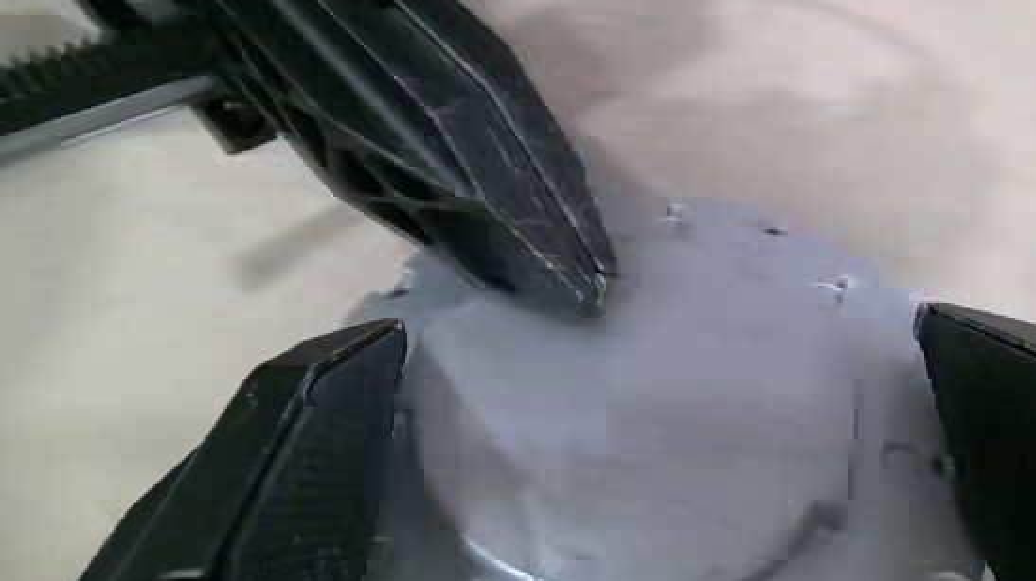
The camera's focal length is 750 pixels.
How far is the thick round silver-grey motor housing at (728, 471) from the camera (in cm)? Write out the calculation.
Real size ~ 6.8 cm
Opposite edges: (389, 471), (947, 471)
Size in pixels = 947 - 389 = 558 px
Distance = focal length * real size / size in pixels = 750 * 6.8 / 558 = 9.1 cm
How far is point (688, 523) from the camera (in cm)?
8.5
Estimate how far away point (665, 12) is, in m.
0.228
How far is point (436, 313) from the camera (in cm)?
10.7
